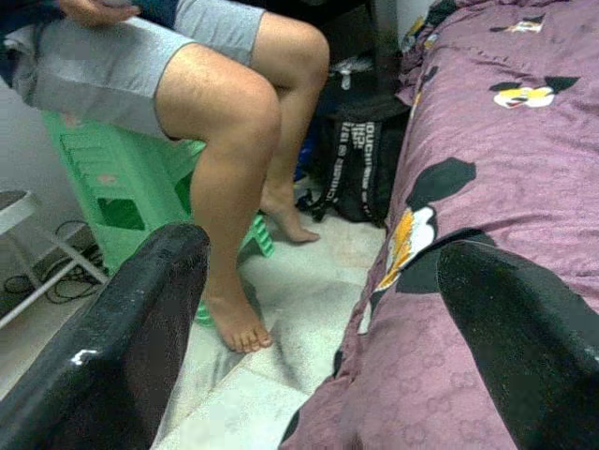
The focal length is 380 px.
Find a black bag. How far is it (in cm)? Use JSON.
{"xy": [362, 135], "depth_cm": 104.0}
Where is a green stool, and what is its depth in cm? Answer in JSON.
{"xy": [129, 178], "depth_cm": 74.8}
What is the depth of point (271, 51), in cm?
75.4
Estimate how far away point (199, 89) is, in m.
0.554
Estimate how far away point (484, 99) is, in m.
0.640
